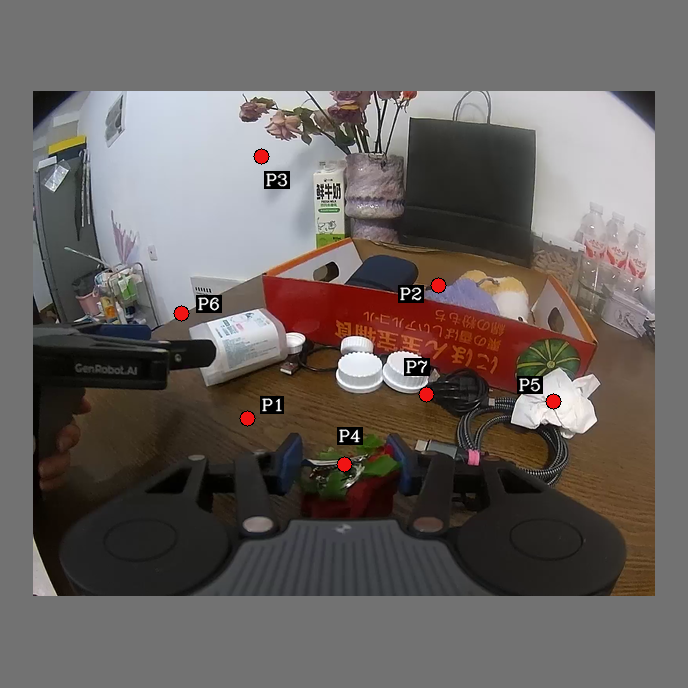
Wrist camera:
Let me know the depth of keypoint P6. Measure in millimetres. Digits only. 1338
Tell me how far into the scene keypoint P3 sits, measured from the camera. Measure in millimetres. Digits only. 678
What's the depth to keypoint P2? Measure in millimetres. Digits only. 425
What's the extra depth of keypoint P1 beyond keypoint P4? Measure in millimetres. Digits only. 97
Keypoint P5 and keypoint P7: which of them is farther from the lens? keypoint P7
